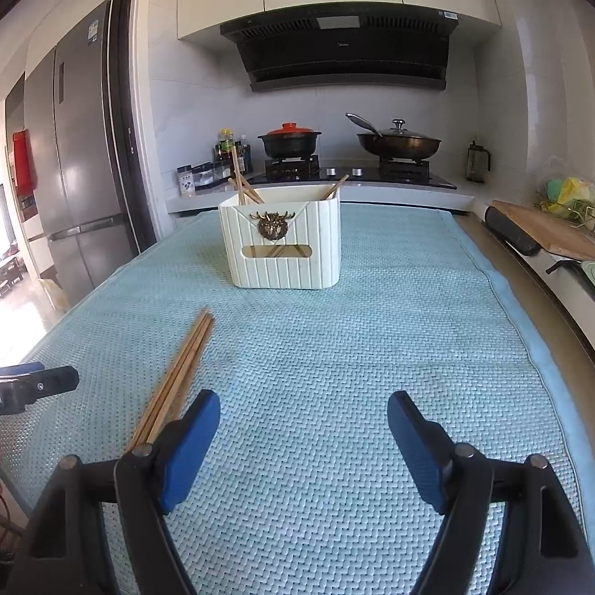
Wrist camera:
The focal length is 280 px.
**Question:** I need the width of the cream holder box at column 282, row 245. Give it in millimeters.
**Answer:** roughly 157 mm

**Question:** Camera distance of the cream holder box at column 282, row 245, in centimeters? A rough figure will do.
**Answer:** roughly 36 cm

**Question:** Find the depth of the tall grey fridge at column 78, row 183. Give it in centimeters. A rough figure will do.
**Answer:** roughly 82 cm

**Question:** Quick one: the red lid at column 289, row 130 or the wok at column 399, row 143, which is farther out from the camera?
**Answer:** the red lid

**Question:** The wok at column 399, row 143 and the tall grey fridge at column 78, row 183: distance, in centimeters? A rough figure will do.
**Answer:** roughly 129 cm

